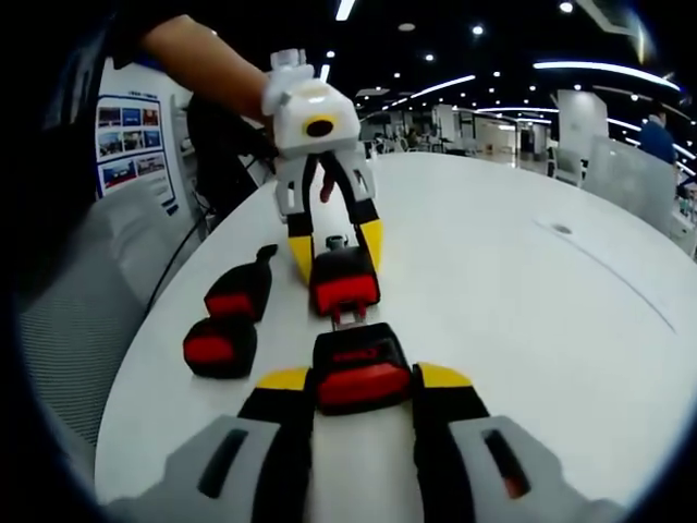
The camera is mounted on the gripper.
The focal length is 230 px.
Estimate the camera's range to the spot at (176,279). 27.3 centimetres.
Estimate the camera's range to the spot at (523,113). 372.9 centimetres.
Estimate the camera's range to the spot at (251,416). 6.0 centimetres.
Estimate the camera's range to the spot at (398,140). 487.1 centimetres.
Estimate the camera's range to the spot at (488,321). 14.7 centimetres.
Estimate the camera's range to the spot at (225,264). 28.8 centimetres.
